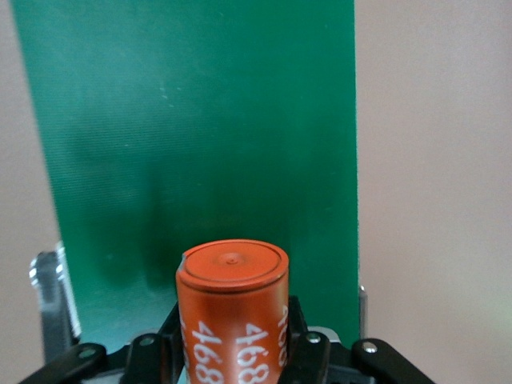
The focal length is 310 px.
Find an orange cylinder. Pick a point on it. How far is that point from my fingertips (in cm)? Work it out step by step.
Where the fingertips would meet: pixel (239, 312), depth ≈ 16.4 cm
Orange cylinder: pixel (232, 282), depth ≈ 10.7 cm
Forward = object depth - fingertip depth = 10.7 - 16.4 = -5.7 cm
Right of the fingertips ≈ 0.1 cm
Down from the fingertips ≈ -3.2 cm
Total distance = √(forward² + right² + down²) = √((-5.7)² + 0.1² + (-3.2)²) = 6.5 cm
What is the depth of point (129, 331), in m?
0.151
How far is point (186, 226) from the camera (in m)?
0.150
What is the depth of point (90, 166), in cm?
13.5
